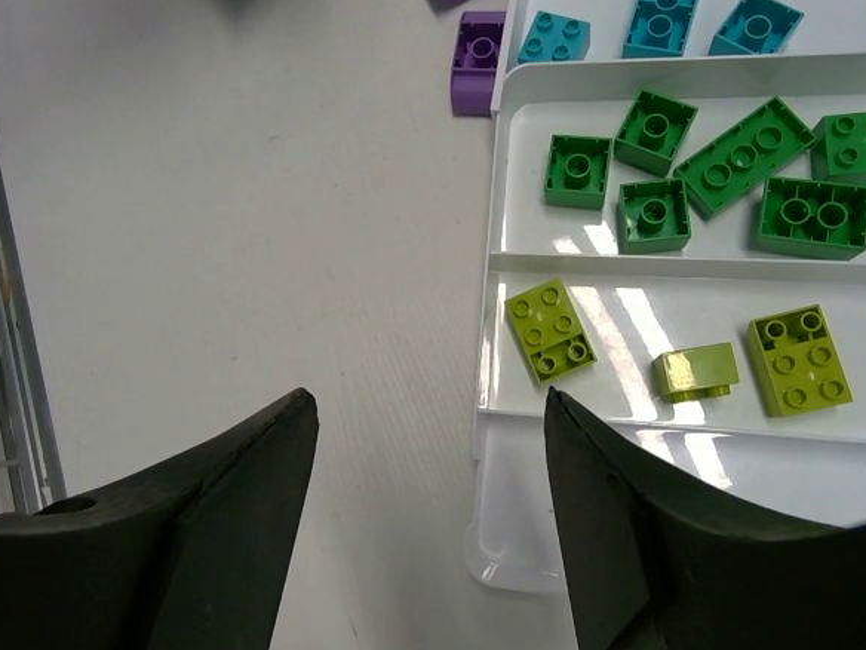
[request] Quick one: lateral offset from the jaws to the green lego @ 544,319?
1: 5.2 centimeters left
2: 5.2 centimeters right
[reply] 2: 5.2 centimeters right
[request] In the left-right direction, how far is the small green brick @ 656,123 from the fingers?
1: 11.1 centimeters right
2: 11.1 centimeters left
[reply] 1: 11.1 centimeters right
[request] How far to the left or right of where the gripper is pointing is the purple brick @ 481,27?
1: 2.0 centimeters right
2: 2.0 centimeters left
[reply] 1: 2.0 centimeters right
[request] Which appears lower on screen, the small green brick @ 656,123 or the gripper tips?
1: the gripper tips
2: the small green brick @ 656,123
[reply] 1: the gripper tips
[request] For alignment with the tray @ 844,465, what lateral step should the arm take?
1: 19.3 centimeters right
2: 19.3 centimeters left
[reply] 1: 19.3 centimeters right
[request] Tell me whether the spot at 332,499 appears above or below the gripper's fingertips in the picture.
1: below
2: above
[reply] 1: below
